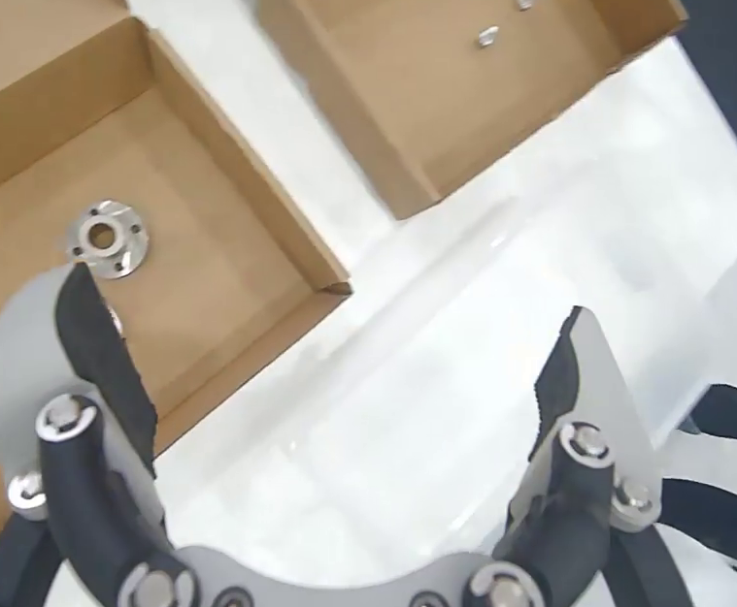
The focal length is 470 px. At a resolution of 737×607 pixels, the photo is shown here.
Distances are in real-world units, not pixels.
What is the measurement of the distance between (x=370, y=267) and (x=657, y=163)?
1.088 ft

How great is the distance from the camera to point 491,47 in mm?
427

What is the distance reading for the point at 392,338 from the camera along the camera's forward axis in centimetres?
38.9

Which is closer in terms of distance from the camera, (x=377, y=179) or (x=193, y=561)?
(x=193, y=561)

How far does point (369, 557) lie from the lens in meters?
0.374

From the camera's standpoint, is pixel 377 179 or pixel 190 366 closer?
pixel 190 366

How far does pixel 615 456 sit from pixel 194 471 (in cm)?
31.3

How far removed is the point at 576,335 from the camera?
0.114 metres

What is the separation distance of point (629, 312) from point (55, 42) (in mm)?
530

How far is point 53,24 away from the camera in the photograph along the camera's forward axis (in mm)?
267

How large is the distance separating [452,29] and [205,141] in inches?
9.81

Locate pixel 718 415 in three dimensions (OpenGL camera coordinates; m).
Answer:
(0.931, -0.298, -1.285)

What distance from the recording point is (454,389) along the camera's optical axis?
0.405 meters

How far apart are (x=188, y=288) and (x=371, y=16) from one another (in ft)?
0.915

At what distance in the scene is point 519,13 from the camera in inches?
17.21

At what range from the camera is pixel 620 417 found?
3.87 inches

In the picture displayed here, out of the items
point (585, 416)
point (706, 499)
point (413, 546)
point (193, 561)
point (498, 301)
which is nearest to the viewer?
point (193, 561)

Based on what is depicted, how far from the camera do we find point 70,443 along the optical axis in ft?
0.226

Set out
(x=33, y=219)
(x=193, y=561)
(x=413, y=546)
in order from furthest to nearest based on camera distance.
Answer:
(x=413, y=546), (x=33, y=219), (x=193, y=561)

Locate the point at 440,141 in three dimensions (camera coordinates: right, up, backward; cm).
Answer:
(6.3, 14.2, -40.8)

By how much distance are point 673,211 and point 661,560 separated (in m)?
0.504

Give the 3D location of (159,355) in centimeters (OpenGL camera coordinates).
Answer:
(-15.2, -3.8, -32.7)
